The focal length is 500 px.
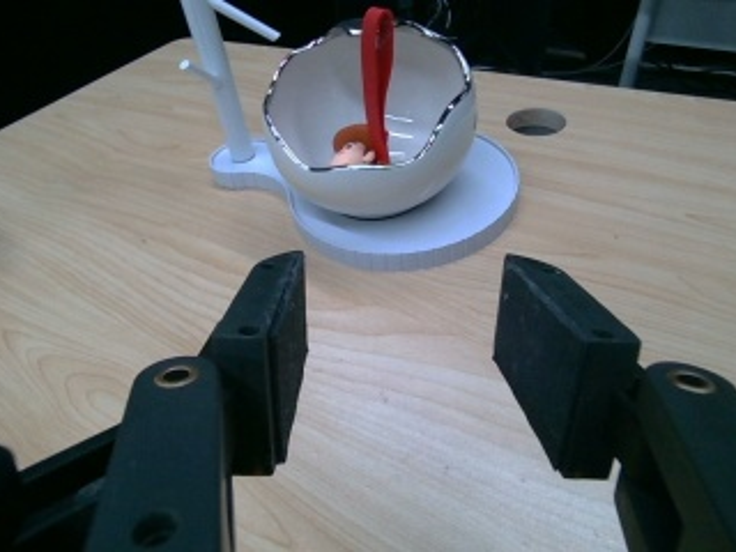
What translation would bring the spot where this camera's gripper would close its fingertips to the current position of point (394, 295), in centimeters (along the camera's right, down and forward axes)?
(0.9, 0.6, 19.6)

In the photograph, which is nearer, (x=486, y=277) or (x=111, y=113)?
(x=486, y=277)

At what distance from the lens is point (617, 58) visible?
1.83 meters

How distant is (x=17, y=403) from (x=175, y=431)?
0.957 ft

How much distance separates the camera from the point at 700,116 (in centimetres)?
41.4

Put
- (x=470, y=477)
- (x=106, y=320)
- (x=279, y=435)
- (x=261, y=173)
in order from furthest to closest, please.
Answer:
(x=261, y=173), (x=106, y=320), (x=470, y=477), (x=279, y=435)

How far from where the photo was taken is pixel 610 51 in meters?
1.85

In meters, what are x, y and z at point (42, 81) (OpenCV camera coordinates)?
(-0.524, -0.313, 0.793)

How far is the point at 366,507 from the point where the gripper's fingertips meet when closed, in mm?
144

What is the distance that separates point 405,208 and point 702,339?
0.18 metres

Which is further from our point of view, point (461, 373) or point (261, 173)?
point (261, 173)

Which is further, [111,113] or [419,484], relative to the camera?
[111,113]

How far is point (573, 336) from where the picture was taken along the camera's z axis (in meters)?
0.08

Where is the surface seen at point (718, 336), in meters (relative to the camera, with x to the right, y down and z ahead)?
(0.183, 0.032, 0.261)

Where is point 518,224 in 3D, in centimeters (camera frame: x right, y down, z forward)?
(10.3, -3.5, 34.3)

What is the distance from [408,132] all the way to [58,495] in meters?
0.34

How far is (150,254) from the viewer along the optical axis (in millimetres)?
367

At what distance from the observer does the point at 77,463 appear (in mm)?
66

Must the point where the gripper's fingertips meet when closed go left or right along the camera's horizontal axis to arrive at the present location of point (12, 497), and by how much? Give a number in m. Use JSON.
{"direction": "left", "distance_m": 0.049}

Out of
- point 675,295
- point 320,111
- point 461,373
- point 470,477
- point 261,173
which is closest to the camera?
point 470,477

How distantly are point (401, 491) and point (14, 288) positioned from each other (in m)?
0.31

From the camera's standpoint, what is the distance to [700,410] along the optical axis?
0.06 m

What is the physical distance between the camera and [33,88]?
78.5 cm

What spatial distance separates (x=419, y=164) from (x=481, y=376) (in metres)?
0.12

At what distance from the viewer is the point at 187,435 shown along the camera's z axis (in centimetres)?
5.8

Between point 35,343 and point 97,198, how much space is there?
0.16 m

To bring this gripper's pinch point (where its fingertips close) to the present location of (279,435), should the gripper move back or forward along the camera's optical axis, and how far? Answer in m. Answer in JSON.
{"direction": "back", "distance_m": 0.033}
